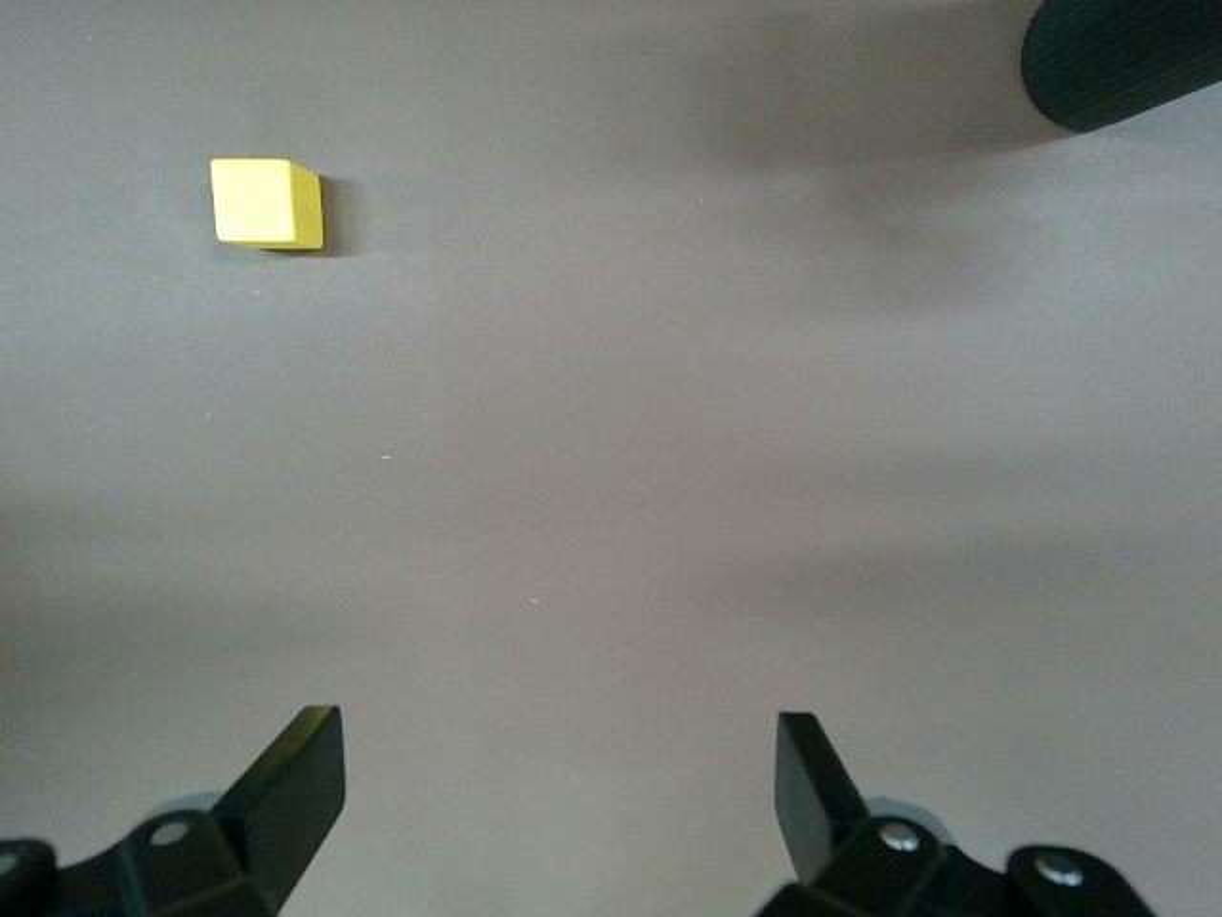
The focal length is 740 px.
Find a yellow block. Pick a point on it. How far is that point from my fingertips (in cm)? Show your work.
Where the fingertips would meet: at (567, 730), depth: about 16.4 cm
Yellow block: at (264, 199), depth: about 45.1 cm
Ahead = object depth - fingertip depth = 45.1 - 16.4 = 28.7 cm
Right of the fingertips: about -20.5 cm
Down from the fingertips: about -22.1 cm
Distance = sqrt(ahead^2 + right^2 + down^2) = sqrt(28.7^2 + (-20.5)^2 + (-22.1)^2) = 41.6 cm
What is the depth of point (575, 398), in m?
0.529
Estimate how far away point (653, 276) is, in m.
0.513
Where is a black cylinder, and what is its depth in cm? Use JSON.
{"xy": [1104, 62], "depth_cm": 41.1}
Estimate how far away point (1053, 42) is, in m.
0.446
